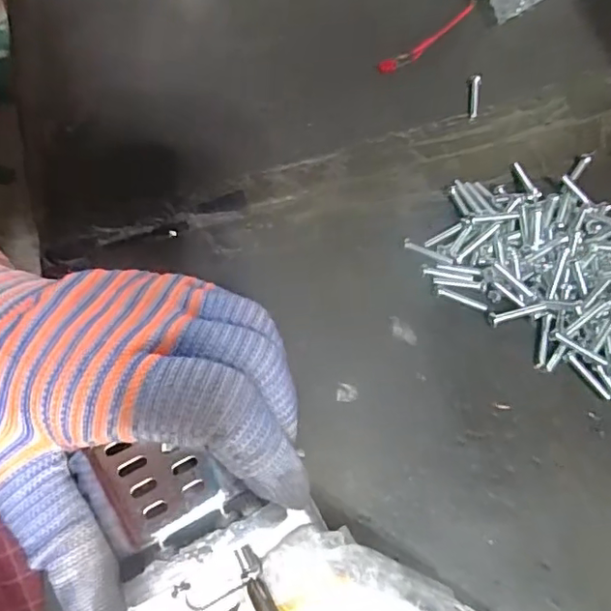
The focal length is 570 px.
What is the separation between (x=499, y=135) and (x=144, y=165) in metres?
0.173

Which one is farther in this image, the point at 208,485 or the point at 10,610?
the point at 10,610

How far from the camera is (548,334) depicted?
0.232 metres

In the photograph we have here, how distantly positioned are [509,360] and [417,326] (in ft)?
0.128

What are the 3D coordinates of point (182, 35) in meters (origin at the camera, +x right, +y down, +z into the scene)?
(-0.067, -0.147, 0.311)

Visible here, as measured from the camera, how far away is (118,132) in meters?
0.283

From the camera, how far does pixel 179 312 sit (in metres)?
0.190

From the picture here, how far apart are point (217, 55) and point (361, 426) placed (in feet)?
0.678

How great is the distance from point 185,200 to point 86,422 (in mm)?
133

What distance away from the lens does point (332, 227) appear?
25.8cm

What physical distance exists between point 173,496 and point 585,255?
0.183 m

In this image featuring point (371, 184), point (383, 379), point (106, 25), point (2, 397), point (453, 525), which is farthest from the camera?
point (106, 25)

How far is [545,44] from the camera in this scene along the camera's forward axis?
0.304 meters

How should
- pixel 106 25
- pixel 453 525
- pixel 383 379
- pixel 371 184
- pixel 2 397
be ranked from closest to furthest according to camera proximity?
pixel 2 397
pixel 453 525
pixel 383 379
pixel 371 184
pixel 106 25

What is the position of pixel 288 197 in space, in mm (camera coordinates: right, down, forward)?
(-8, -50, 266)

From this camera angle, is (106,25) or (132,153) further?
(106,25)

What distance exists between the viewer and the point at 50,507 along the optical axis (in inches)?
6.68

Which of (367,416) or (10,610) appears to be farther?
(10,610)

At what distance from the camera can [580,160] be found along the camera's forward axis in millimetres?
266

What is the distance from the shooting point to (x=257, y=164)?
274 mm

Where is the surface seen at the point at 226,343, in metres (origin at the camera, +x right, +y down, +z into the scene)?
(-0.025, 0.012, 0.180)

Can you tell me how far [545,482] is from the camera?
0.703 feet

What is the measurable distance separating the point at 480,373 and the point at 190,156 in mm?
167
